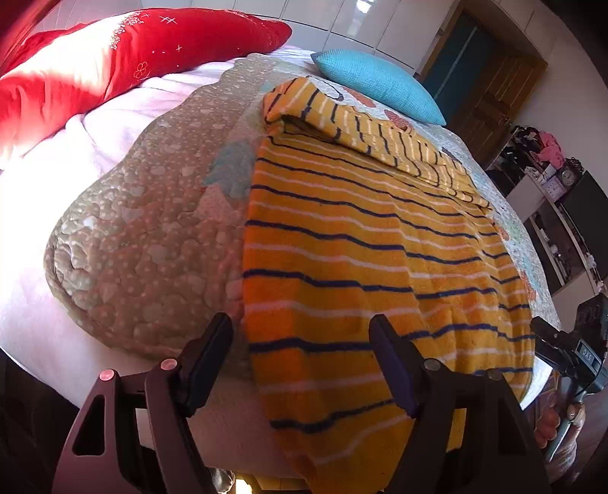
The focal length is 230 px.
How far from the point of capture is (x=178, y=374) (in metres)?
0.065

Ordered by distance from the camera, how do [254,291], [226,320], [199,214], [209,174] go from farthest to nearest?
[209,174] > [199,214] > [254,291] > [226,320]

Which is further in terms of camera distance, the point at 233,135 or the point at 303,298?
the point at 233,135

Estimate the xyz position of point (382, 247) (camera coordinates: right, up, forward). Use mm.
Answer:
(65, 5, 178)

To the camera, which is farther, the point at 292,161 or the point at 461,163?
the point at 461,163

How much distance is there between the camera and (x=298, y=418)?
0.090 metres

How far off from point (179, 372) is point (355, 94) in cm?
63.5

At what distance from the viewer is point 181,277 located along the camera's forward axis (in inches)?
4.72

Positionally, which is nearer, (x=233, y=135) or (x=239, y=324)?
(x=239, y=324)

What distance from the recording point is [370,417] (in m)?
0.100

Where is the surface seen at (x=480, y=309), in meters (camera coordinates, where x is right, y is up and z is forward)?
(0.154, -0.048, 0.152)

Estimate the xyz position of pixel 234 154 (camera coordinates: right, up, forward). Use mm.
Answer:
(-66, 98, 208)

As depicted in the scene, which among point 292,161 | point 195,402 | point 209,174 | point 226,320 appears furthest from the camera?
point 292,161

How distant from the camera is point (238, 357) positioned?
0.108 m

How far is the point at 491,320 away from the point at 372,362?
0.426 ft

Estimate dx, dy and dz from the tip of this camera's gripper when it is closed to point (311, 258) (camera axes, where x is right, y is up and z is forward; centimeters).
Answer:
(0.7, 3.2, 2.0)

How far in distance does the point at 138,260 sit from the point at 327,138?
0.829 feet

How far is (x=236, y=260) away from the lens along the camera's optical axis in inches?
5.57

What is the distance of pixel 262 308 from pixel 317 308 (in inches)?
1.29

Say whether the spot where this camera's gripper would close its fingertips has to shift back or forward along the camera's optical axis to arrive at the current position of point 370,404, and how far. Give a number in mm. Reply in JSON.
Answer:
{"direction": "back", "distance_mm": 26}

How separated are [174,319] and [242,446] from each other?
0.245 ft

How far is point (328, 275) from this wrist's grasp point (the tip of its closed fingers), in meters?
0.032

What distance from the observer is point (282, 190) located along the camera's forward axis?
0.185 m

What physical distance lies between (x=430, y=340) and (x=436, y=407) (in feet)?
0.293

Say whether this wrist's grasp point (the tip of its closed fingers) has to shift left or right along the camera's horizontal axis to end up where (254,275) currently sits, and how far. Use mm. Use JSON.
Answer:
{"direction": "left", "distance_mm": 26}

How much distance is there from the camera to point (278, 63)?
0.505 meters

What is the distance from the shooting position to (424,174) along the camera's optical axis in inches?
10.91
